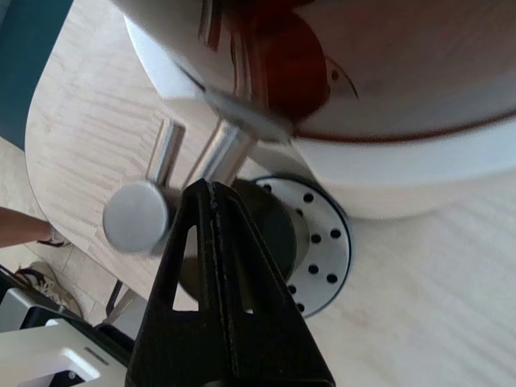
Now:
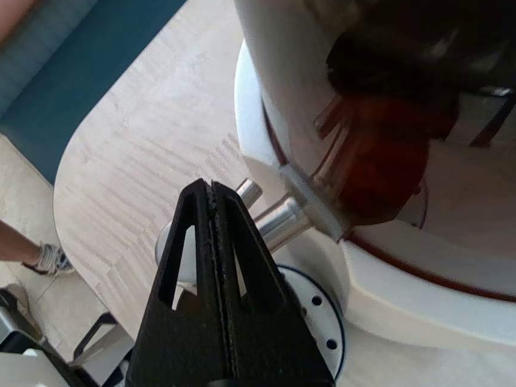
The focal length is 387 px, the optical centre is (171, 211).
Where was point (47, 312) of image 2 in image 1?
[74, 279]
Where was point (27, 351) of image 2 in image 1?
[49, 322]
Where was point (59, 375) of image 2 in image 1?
[84, 337]
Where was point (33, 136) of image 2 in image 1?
[7, 116]
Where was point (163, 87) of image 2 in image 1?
[102, 34]
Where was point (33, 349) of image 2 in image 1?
[54, 319]
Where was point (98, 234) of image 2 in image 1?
[78, 199]
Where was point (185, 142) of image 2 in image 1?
[136, 86]
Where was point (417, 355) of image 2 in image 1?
[395, 241]
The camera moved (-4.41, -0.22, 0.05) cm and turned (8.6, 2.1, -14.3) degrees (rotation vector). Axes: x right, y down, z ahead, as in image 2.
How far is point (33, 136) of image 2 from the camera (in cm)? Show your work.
Match in image 1: (7, 116)
Lens distortion: small
Corrected for the turn = (7, 116) rotated by (-8.6, -2.1, 14.3) degrees = (17, 136)
Parallax in x = 17 - 33 = -16 px
Pixels from centre = 17 - 171 = -154 px
Depth = (focal length × move right - pixels from centre × move ahead) / parallax = (387 × (-4.41) - (-154) × 0.05) / (-16) = (-1706.67 - (-7.7)) / (-16) = -1698.97 / (-16) = 106.2 cm
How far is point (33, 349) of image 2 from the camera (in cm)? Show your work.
Match in image 1: (54, 319)
Lens distortion: small
Corrected for the turn = (54, 319) rotated by (-8.6, -2.1, 14.3) degrees = (0, 349)
Parallax in x = 0 - 33 = -33 px
Pixels from centre = 0 - 171 = -171 px
Depth = (focal length × move right - pixels from centre × move ahead) / parallax = (387 × (-4.41) - (-171) × 0.05) / (-33) = (-1706.67 - (-8.55)) / (-33) = -1698.12 / (-33) = 51.5 cm
